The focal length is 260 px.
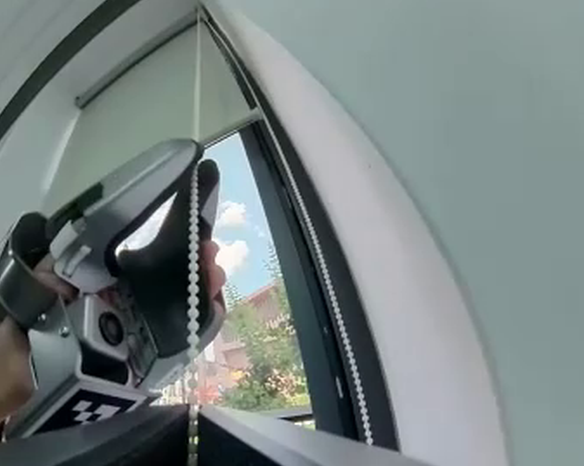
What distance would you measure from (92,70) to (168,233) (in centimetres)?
132.8

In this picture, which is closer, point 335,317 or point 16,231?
point 16,231

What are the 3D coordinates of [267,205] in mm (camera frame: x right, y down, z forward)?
(-38, -45, 431)

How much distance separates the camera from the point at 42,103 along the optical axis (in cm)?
72.0

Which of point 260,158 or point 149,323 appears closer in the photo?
point 149,323

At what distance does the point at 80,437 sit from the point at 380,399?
0.874 ft

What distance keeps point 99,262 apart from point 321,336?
266mm

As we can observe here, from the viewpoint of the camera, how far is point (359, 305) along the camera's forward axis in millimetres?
287

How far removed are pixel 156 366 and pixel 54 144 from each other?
3.635 ft

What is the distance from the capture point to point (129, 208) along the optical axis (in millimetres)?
116

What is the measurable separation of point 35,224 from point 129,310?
8.5cm

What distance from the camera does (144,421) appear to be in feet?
0.206

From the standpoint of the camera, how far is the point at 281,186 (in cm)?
44.3

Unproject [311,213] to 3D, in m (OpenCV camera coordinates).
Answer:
(0.025, -0.025, 0.359)

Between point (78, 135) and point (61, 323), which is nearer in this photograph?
point (61, 323)

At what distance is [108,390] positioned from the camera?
8.2cm

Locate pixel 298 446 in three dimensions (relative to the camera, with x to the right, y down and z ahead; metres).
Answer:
(0.007, 0.061, 0.064)

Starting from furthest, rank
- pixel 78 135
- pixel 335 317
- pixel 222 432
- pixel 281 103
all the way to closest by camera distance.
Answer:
pixel 78 135 → pixel 281 103 → pixel 335 317 → pixel 222 432

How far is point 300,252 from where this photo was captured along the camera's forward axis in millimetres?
375

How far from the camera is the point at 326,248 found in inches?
12.99

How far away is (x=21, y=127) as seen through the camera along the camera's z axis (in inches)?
23.20

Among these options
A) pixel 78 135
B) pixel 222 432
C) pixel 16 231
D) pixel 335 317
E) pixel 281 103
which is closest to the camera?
pixel 222 432

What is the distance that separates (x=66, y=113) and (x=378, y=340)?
4.494 feet
